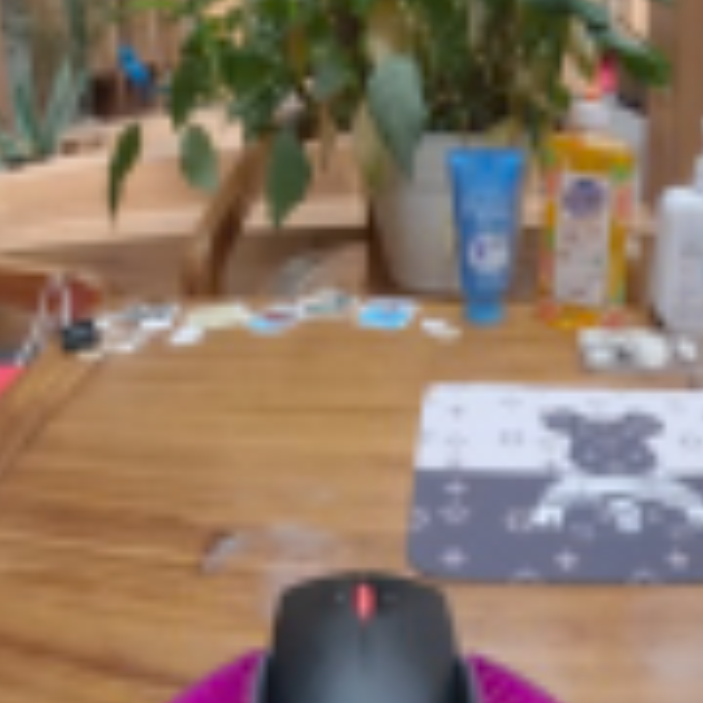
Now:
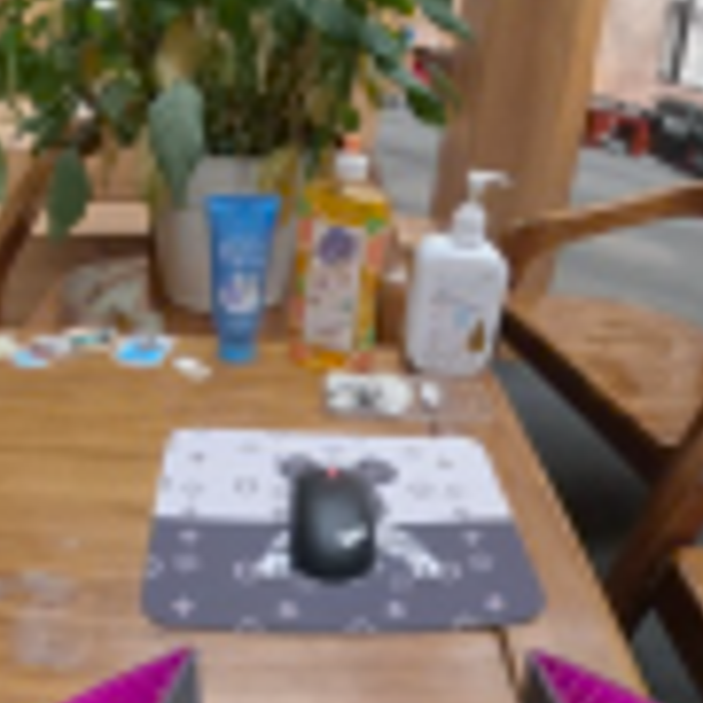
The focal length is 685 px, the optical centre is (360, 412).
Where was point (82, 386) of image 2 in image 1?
[324, 348]
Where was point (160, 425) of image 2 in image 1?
[413, 382]
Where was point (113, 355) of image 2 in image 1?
[354, 320]
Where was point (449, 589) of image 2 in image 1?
out of view
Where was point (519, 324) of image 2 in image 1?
out of view
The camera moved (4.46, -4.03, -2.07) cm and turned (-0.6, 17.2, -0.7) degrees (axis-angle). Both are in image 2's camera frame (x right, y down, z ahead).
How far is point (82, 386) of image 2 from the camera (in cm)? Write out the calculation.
Same point in image 1: (324, 348)
Lens distortion: too large to triangulate
Estimated depth ≈ 58.5 cm
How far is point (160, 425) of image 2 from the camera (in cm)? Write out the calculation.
Same point in image 1: (413, 382)
Lens distortion: small
Corrected for the turn = (413, 382) rotated by (0.6, -17.2, 0.7) degrees = (205, 373)
Disparity in y = 373 - 425 = -52 px
Pixels from centre = 373 - 412 = -39 px
Depth = (focal length * move down - pixels from centre * move ahead) / disparity = (685 * (-4.03) - (-39) * (-2.07)) / (-52) = (-2760.55 - 80.73) / (-52) = -2841.28 / (-52) = 54.6 cm
